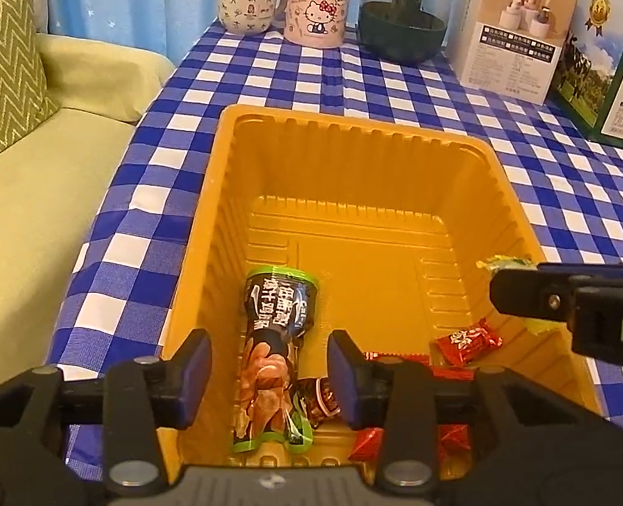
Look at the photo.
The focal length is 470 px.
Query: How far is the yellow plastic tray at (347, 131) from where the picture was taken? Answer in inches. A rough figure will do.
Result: It's roughly 13 in from the lens.
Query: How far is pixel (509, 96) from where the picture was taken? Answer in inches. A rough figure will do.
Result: It's roughly 23 in from the lens.
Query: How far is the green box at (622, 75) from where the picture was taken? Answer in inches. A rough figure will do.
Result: It's roughly 19 in from the lens.
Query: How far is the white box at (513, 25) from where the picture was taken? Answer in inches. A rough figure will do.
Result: It's roughly 21 in from the lens.
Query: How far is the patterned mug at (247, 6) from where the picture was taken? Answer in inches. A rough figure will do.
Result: It's roughly 23 in from the lens.
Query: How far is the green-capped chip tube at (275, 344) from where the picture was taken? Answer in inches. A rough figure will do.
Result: It's roughly 10 in from the lens.
